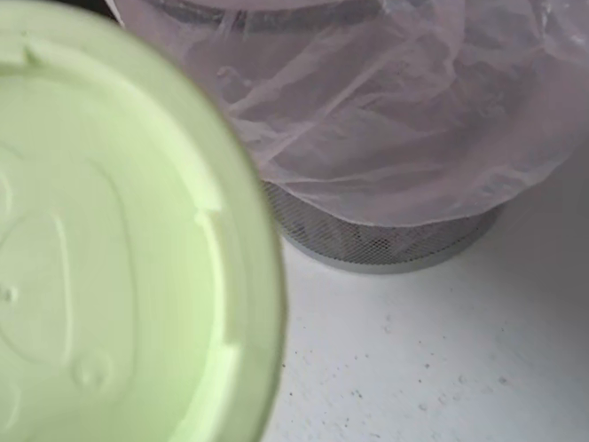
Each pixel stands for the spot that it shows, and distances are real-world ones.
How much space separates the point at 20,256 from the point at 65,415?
0.022m

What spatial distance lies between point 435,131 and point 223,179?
0.752 ft

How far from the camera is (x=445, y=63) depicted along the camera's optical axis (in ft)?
0.842

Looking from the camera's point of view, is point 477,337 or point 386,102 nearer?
point 386,102

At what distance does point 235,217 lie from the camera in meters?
0.079

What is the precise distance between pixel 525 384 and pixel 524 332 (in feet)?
0.102

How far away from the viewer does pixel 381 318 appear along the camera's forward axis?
1.505 ft

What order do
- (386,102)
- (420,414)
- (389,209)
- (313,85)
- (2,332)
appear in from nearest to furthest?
1. (2,332)
2. (313,85)
3. (386,102)
4. (389,209)
5. (420,414)

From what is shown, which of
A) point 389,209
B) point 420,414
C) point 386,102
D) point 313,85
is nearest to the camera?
point 313,85

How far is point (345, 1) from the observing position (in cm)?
22.6

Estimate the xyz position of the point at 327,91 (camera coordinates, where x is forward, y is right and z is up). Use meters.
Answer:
(0.255, 0.011, 0.049)

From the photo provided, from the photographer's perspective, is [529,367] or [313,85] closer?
[313,85]

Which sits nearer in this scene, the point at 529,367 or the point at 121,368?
the point at 121,368

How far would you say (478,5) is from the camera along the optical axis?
23.4 centimetres

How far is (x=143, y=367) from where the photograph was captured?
8.2 centimetres

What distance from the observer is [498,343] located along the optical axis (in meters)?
0.443

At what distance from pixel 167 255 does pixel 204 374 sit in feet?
0.051

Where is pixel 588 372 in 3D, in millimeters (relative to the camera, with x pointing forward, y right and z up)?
(430, 161, -80)

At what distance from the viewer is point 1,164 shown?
0.078 meters

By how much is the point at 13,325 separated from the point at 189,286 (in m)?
0.026

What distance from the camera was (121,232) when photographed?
8.2 centimetres

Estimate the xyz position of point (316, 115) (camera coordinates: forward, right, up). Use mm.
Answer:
(265, 7, 42)

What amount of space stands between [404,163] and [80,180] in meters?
0.240
